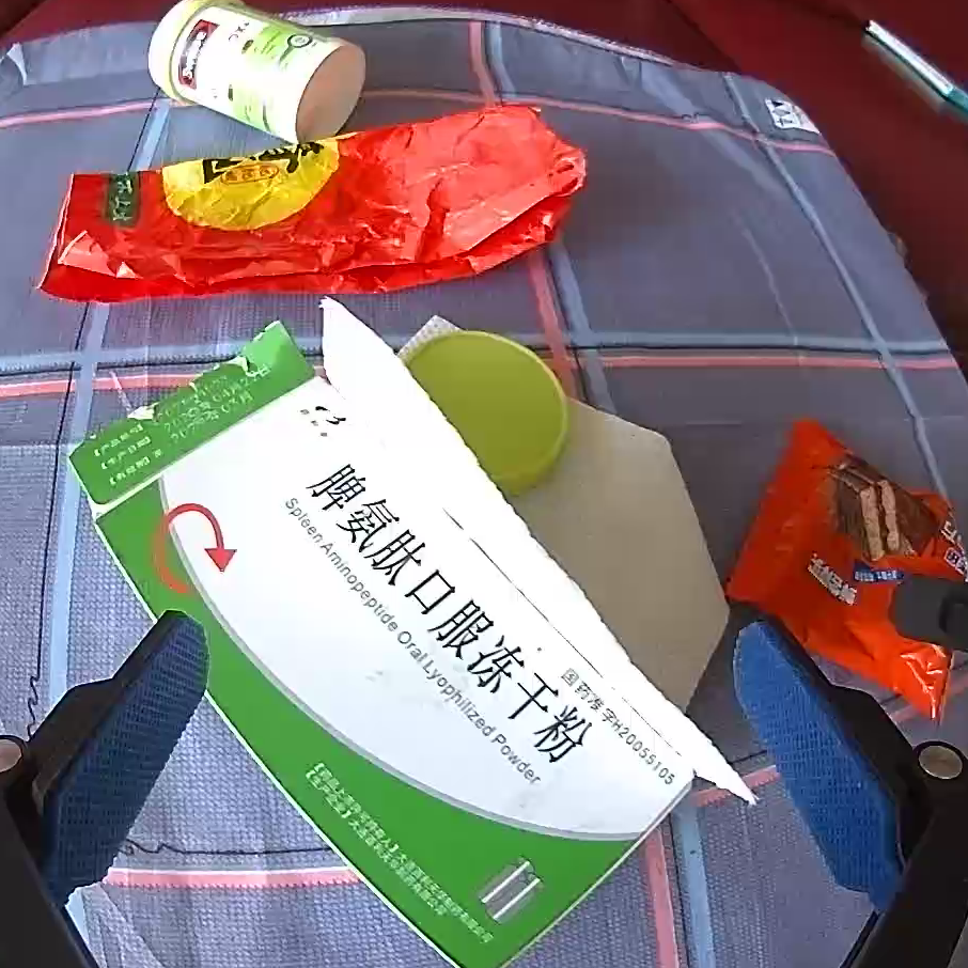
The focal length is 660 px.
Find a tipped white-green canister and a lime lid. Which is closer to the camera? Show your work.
Tipped white-green canister: at (256, 65), depth ≈ 22.4 cm
Lime lid: at (492, 410), depth ≈ 20.1 cm
Depths: 20.1 < 22.4
Closer to the camera: lime lid
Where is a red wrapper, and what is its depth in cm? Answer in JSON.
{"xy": [315, 213], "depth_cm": 23.5}
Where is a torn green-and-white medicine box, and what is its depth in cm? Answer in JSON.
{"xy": [401, 635], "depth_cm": 14.3}
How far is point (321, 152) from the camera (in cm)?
24.7
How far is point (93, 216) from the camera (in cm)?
21.1
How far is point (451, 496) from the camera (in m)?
0.152
